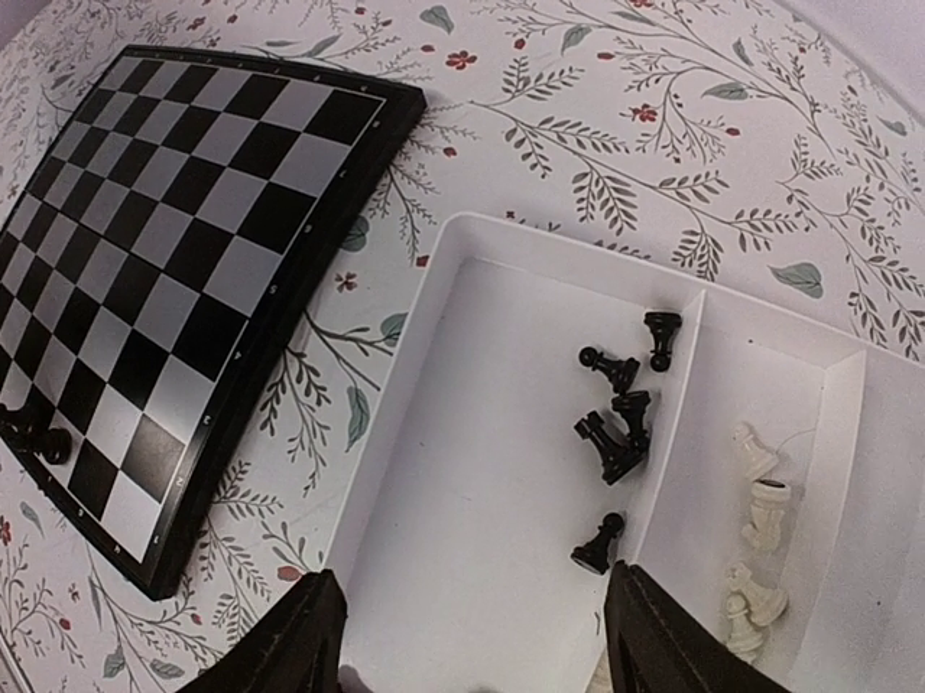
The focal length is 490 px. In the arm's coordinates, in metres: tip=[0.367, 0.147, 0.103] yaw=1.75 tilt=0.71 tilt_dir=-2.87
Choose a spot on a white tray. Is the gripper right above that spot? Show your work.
White tray: at (477, 491)
Spot straight below the gripper: (489, 538)
Error right in the image: about -0.005 m
Error up in the image: about 0.019 m
Image right, in the arm's axes = (cos(yaw), sin(yaw)) = (cos(1.75), sin(1.75)) = (-0.178, 0.984)
Image up, in the arm's axes = (-sin(yaw), cos(yaw)) = (-0.984, -0.178)
Move = error right * image right + error up * image up = -0.005 * (-0.178, 0.984) + 0.019 * (-0.984, -0.178) = (-0.018, -0.008) m
New position = tip + move = (0.367, 0.147) + (-0.018, -0.008) = (0.349, 0.139) m
Distance to move = sqrt((-0.018)^2 + (-0.008)^2) = 0.01970 m
Lined up (within 0.02 m)? 0.01970 < 0.02, so yes
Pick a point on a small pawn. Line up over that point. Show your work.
Small pawn: at (766, 602)
Spot straight below the gripper: (489, 538)
Error right in the image: about 0.112 m
Error up in the image: about -0.038 m
Image right, in the arm's axes = (cos(yaw), sin(yaw)) = (cos(1.75), sin(1.75)) = (-0.178, 0.984)
Image up, in the arm's axes = (-sin(yaw), cos(yaw)) = (-0.984, -0.178)
Move = error right * image right + error up * image up = 0.112 * (-0.178, 0.984) + (-0.038) * (-0.984, -0.178) = (0.017, 0.117) m
New position = tip + move = (0.367, 0.147) + (0.017, 0.117) = (0.384, 0.264) m
Distance to move = sqrt(0.017^2 + 0.117^2) = 0.118 m
Lined up before moving (within 0.02 m)? 0.118 >= 0.02, so no
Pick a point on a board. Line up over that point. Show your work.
Board: at (178, 224)
Spot straight below the gripper: (489, 538)
Error right in the image: about -0.154 m
Error up in the image: about 0.146 m
Image right, in the arm's axes = (cos(yaw), sin(yaw)) = (cos(1.75), sin(1.75)) = (-0.178, 0.984)
Image up, in the arm's axes = (-sin(yaw), cos(yaw)) = (-0.984, -0.178)
Move = error right * image right + error up * image up = -0.154 * (-0.178, 0.984) + 0.146 * (-0.984, -0.178) = (-0.116, -0.178) m
New position = tip + move = (0.367, 0.147) + (-0.116, -0.178) = (0.251, -0.031) m
Distance to move = sqrt((-0.116)^2 + (-0.178)^2) = 0.212 m
Lined up before moving (within 0.02 m)? 0.212 >= 0.02, so no
